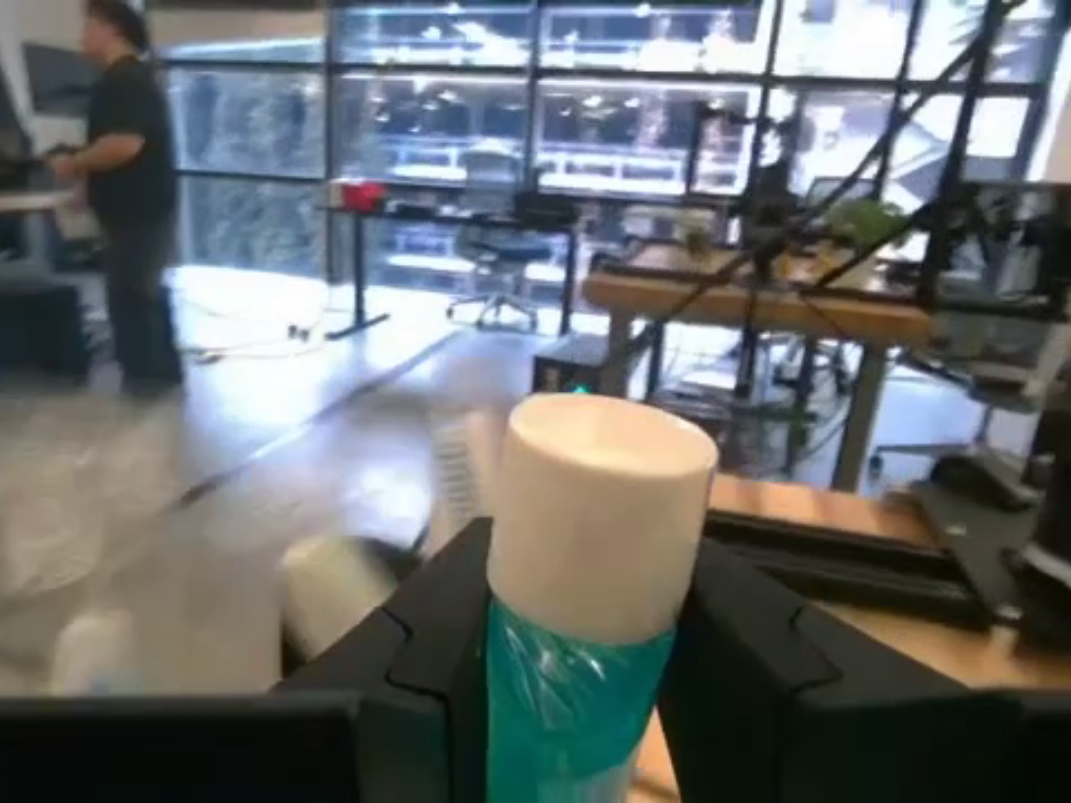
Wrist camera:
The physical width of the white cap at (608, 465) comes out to 2.2 cm.
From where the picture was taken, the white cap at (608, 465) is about 7.1 cm away.
